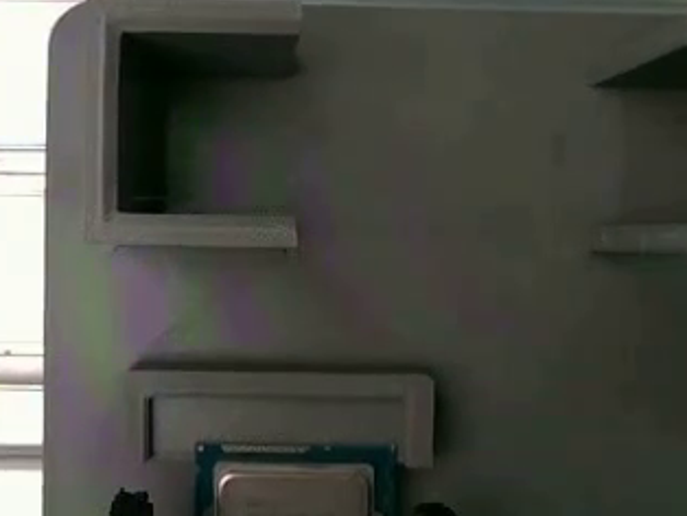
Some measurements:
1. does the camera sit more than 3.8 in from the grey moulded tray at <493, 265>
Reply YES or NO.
YES
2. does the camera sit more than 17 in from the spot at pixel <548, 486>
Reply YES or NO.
NO
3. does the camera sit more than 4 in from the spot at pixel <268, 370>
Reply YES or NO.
YES
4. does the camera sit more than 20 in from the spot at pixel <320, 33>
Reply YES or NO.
NO
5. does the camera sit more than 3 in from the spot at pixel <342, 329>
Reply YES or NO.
YES
